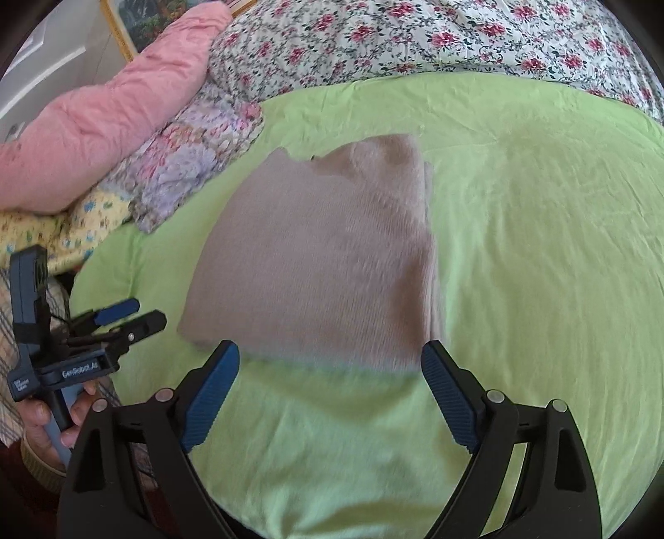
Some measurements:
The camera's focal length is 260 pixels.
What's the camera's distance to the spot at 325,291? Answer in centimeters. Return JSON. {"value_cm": 17.3}
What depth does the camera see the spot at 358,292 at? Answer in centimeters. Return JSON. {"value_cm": 16.8}
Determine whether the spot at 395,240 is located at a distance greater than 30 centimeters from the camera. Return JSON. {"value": false}
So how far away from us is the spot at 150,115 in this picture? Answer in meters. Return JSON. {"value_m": 0.448}
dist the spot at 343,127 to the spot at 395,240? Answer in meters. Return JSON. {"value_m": 0.394}
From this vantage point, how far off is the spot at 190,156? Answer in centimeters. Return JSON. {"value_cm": 52.4}
